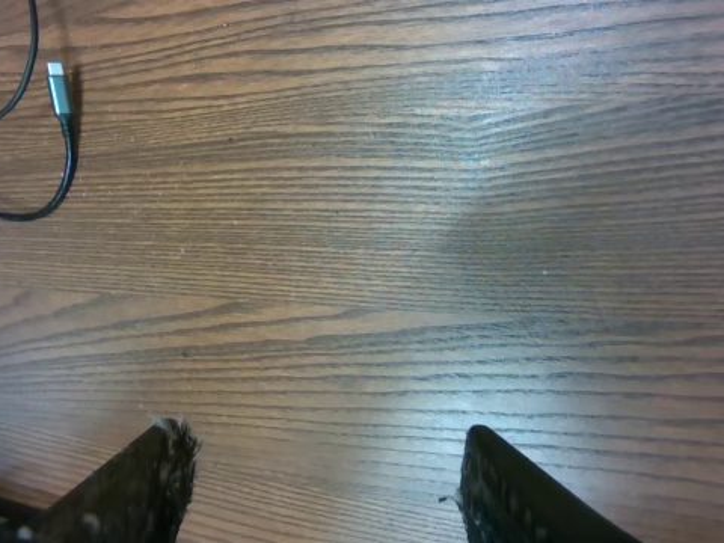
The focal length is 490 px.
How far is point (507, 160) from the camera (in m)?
0.209
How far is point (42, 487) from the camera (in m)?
0.418
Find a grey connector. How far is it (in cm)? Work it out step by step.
Position in the image: (61, 98)
Edge pixels: (55, 63), (64, 119)
Apparent size = √((64 - 55)² + (119 - 63)²) = 57 px
True size ≈ 3.2 cm
Distance = focal length × true size / apparent size = 490 × 3.2 / 57 = 27.5 cm
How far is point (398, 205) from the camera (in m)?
0.232
